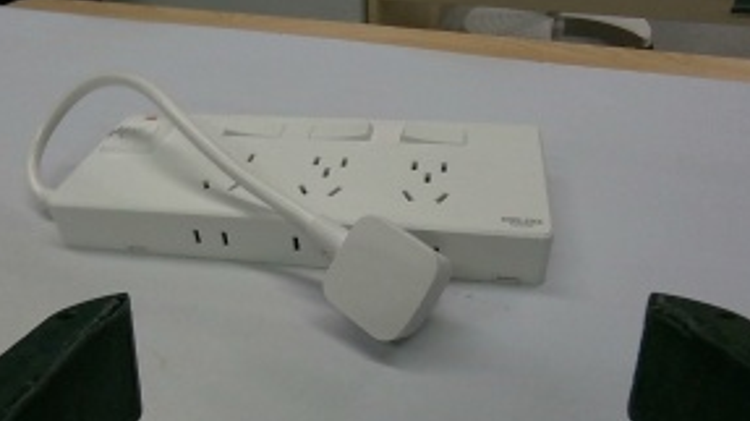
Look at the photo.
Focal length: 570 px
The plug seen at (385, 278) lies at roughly 19.2 cm from the camera.
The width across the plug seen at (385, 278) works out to 3.7 cm.
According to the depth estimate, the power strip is 23.8 cm from the camera.
